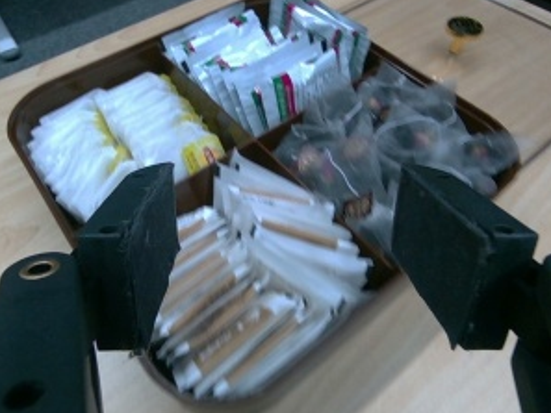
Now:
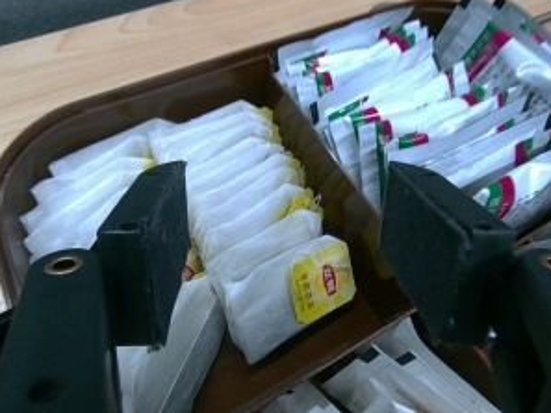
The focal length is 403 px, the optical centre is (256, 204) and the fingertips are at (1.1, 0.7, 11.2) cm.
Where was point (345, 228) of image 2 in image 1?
[218, 130]
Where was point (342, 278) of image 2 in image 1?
[217, 155]
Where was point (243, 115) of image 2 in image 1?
[150, 80]
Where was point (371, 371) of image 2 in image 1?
[223, 180]
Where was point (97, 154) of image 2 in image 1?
[65, 112]
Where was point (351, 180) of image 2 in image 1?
[217, 103]
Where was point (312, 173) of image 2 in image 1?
[197, 105]
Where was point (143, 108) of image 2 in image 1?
[87, 83]
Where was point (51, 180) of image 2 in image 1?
[40, 126]
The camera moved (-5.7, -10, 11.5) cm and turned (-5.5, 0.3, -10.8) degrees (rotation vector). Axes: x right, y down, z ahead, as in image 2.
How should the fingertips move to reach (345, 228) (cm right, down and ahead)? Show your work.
In image 1: (218, 130)
Lens distortion: small
Corrected for the turn = (218, 130) rotated by (5.5, -0.3, 10.8) degrees = (234, 83)
Parallax in y = 83 - 228 = -145 px
Pixels from centre = 83 - 204 = -121 px
Depth = (focal length * move down - pixels from centre * move ahead) / parallax = (403 * (-10) - (-121) * 11.5) / (-145) = (-4030 - (-1391.5)) / (-145) = -2638.5 / (-145) = 18.2 cm
Right of the camera = (x - centre x) * depth / focal length = (345 - 256) * 18.2 / 403 = 4.0 cm
Down from the camera = (y - centre y) * depth / focal length = (228 - 204) * 18.2 / 403 = 1.1 cm
Offset = (right, down, depth) - fingertips = (4.0, 1.1, 18.2) - (1.1, 0.7, 11.2) = (2.9, 0.4, 7.0) cm
Between the fingers? no
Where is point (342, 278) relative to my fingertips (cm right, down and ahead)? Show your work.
In image 1: (217, 155)
Lens distortion: small
Corrected for the turn = (217, 155) rotated by (5.5, -0.3, 10.8) degrees = (228, 109)
Parallax in y = 109 - 278 = -169 px
Pixels from centre = 109 - 204 = -95 px
Depth = (focal length * move down - pixels from centre * move ahead) / parallax = (403 * (-10) - (-95) * 11.5) / (-169) = (-4030 - (-1092.5)) / (-169) = -2937.5 / (-169) = 17.4 cm
Right of the camera = (x - centre x) * depth / focal length = (342 - 256) * 17.4 / 403 = 3.7 cm
Down from the camera = (y - centre y) * depth / focal length = (278 - 204) * 17.4 / 403 = 3.2 cm
Offset = (right, down, depth) - fingertips = (3.7, 3.2, 17.4) - (1.1, 0.7, 11.2) = (2.6, 2.5, 6.2) cm
Between the fingers? no
